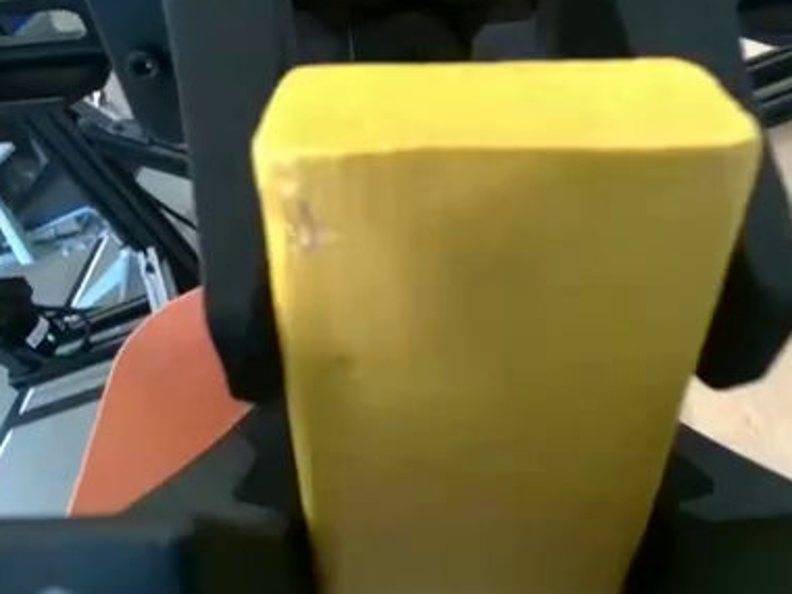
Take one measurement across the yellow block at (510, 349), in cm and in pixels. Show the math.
True size ≈ 3.2 cm
Edge pixels: (285, 353), (699, 346)
Apparent size = √((699 − 285)² + (353 − 346)²) = 414 px
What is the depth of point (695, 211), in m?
0.05
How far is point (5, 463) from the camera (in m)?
2.01
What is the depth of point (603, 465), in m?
0.06
